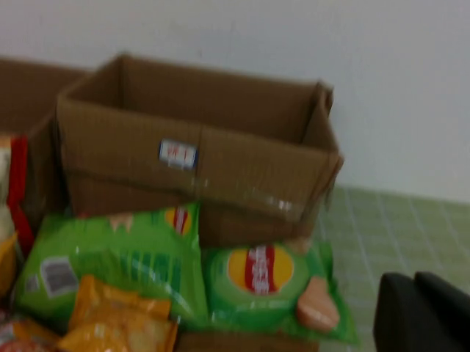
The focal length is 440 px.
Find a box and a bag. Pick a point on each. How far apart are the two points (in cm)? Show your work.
Box: at (157, 135), depth ≈ 43.0 cm
Bag: at (276, 287), depth ≈ 40.7 cm
Difference across the image ≈ 18.3 cm
Depth difference = 43.0 − 40.7 = 2.3 cm
Straight-line distance = √(difference across the image² + depth difference²) = √(18.3² + 2.3²) = 18.4 cm
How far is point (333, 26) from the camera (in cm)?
57.4
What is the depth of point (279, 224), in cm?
47.6
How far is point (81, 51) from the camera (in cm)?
62.1
